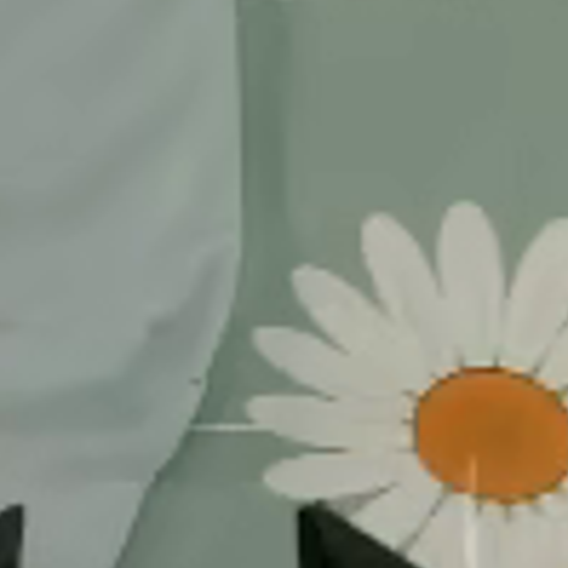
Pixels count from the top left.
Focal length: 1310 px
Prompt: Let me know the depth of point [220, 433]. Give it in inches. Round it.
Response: 13 in

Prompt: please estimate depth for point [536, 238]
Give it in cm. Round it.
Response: 29 cm

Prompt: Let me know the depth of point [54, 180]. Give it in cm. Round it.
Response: 32 cm

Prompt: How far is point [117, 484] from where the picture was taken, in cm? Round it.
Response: 36 cm

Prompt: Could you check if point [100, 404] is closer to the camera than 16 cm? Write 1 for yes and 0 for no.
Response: 0

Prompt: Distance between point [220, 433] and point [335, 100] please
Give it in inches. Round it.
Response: 4 in

